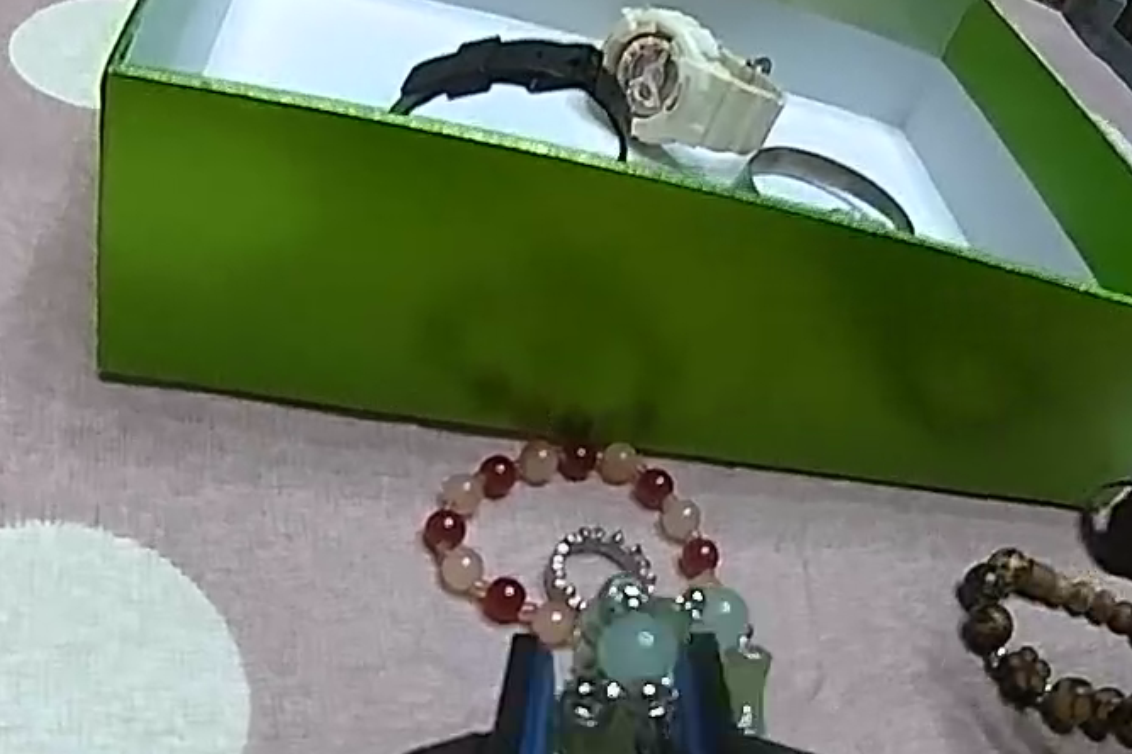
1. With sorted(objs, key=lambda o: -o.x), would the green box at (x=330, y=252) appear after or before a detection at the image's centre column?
After
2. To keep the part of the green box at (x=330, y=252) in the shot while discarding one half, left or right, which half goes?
Right
